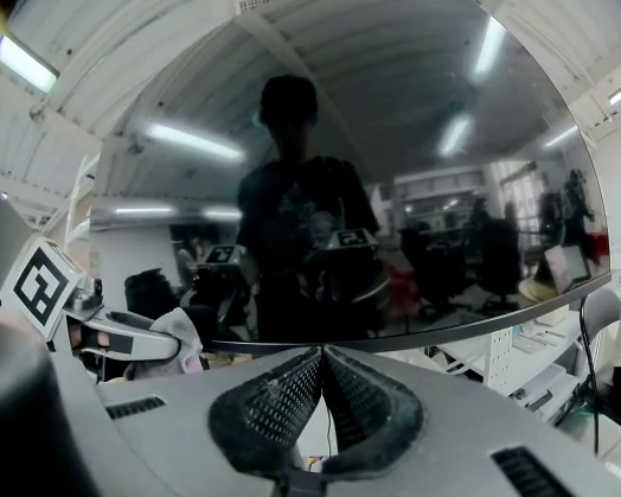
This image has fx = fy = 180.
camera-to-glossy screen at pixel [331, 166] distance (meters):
0.155
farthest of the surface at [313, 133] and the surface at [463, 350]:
surface at [463, 350]
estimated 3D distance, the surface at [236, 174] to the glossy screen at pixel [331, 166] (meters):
0.104
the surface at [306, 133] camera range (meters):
0.159
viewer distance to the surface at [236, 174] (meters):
0.184
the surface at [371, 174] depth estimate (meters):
0.146
